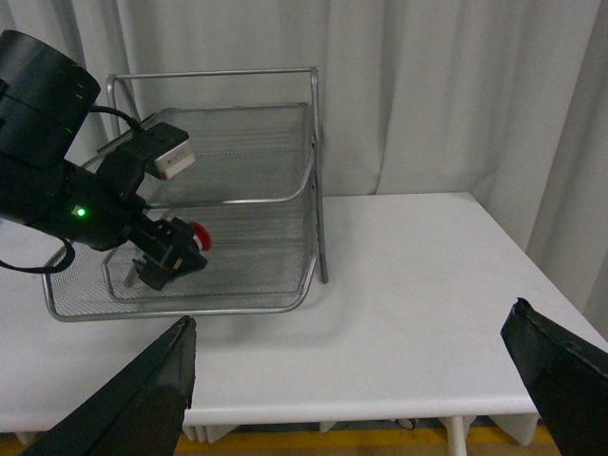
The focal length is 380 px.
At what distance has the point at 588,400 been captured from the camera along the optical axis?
0.234ft

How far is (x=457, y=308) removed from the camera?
480mm

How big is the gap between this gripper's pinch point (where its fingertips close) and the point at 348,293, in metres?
0.42

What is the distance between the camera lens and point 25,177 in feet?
0.80

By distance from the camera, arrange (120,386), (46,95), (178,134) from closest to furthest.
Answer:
(120,386) < (46,95) < (178,134)

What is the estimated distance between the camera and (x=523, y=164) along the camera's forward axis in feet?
2.17

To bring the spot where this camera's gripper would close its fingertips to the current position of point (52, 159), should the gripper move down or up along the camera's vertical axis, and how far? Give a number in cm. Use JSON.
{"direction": "up", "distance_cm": 7.2}

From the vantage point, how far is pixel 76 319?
0.34 meters

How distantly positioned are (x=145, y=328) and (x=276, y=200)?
23.7cm

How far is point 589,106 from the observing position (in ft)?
2.15

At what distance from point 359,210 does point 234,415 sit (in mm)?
442

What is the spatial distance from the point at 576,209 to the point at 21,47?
0.85 m

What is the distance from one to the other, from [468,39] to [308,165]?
0.39 metres

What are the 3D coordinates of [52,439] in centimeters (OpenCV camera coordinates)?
(-4.4, 3.6, 6.6)

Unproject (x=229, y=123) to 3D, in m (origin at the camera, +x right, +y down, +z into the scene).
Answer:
(-0.130, -0.190, 0.654)

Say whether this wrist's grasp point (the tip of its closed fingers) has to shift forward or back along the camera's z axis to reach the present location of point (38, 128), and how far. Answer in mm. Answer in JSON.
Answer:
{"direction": "forward", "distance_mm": 139}

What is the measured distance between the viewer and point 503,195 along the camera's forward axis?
0.70 m

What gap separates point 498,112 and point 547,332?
0.70m

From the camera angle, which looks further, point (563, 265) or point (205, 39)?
point (563, 265)

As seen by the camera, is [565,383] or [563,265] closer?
[565,383]

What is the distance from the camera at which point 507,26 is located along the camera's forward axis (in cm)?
59.0

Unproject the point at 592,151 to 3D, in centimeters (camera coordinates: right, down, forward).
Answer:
(52.2, -14.7, 67.9)

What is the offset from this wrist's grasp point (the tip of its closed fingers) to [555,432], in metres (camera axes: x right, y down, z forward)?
(0.048, 0.022, -0.018)

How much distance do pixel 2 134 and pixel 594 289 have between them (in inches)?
36.73

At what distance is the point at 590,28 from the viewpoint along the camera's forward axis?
0.56 m

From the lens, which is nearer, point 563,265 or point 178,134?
point 178,134

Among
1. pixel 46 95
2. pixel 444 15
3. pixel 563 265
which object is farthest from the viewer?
pixel 563 265
